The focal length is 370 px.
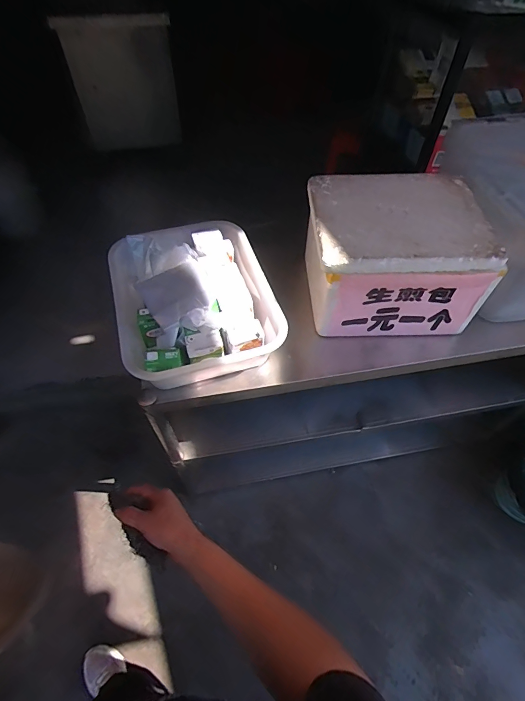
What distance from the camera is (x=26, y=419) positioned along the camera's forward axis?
1484mm

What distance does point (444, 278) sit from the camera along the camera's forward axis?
0.692 meters

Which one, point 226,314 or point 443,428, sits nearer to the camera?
point 226,314

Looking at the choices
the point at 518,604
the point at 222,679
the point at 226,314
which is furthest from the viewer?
the point at 518,604

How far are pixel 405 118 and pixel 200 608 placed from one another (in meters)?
1.706

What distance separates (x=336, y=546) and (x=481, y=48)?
1.724 metres

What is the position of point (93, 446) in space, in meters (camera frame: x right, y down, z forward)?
(-0.684, 0.387, 1.488)

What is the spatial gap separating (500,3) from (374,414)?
1.218m

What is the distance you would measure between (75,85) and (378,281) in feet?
6.847

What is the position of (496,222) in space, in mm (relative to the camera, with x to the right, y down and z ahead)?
(459, -250, 722)

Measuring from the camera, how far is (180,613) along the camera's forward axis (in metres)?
1.122

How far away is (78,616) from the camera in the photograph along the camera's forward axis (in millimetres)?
1151

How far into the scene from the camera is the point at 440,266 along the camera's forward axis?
2.192 ft

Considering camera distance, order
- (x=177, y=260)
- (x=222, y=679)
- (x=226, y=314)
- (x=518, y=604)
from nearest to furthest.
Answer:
(x=226, y=314) → (x=177, y=260) → (x=222, y=679) → (x=518, y=604)

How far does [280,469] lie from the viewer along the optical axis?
1358 mm

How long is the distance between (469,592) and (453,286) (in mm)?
1049

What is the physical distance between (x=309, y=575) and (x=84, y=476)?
932 mm

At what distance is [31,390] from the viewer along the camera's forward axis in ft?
4.789

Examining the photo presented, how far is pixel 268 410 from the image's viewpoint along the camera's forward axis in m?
1.080

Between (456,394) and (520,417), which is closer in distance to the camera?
(456,394)

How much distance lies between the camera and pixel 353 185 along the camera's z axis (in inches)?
31.19

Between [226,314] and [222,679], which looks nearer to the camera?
[226,314]

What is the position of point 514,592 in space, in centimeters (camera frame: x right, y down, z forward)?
(80.1, 76.7, 117.1)
